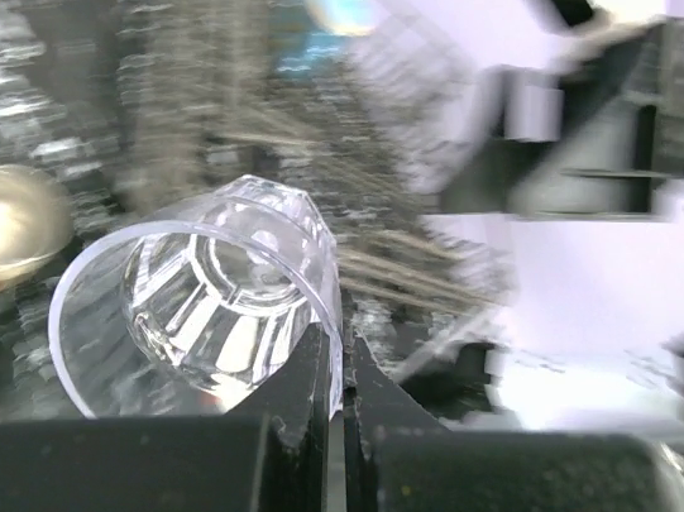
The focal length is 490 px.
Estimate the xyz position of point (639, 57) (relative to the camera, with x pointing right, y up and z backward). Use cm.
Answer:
(14.6, 9.8, -24.2)

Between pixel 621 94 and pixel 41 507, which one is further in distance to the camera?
pixel 621 94

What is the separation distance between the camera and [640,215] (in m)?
0.254

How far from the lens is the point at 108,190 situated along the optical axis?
19.95 inches

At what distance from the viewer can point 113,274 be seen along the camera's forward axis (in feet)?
0.495

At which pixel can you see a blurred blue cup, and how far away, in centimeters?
[340, 4], 65.0 centimeters

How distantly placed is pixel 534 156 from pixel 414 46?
0.638 meters

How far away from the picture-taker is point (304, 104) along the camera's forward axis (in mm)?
780

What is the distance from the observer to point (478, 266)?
90.0 cm

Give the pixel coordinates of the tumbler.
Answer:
[197,291]

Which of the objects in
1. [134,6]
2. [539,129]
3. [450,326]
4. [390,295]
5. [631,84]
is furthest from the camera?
[450,326]

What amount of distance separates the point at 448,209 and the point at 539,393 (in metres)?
0.346

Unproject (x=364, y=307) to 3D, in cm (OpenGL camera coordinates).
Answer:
(3.3, -7.5, -70.6)

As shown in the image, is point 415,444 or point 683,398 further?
point 683,398

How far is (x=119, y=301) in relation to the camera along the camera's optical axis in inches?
6.20

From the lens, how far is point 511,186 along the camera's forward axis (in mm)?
333

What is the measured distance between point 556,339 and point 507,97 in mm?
626

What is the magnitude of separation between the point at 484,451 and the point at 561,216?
0.774ft

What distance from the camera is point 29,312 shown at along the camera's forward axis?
16.47 inches
